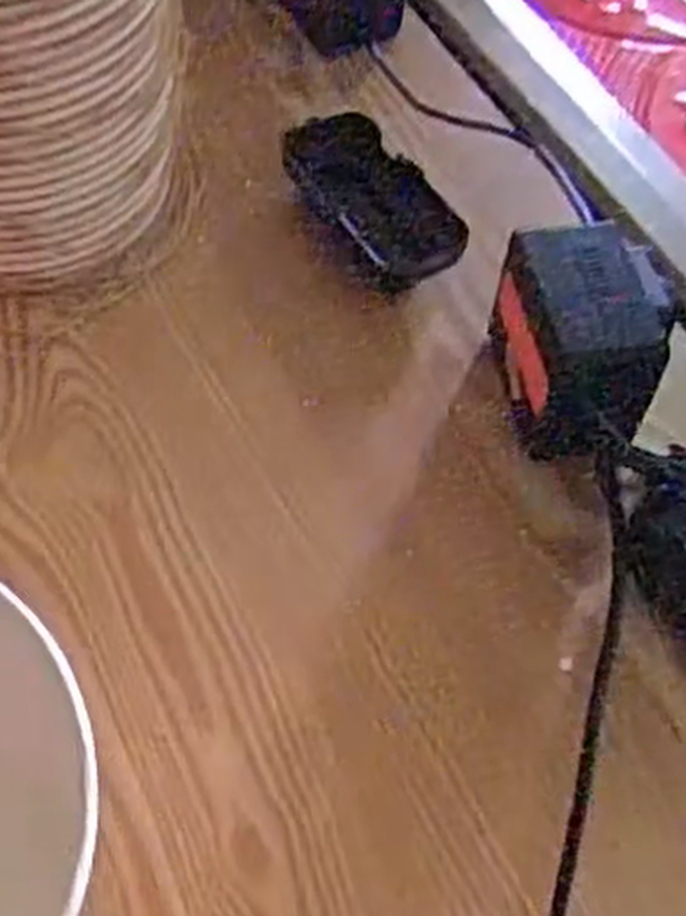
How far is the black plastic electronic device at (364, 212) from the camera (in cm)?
58.0
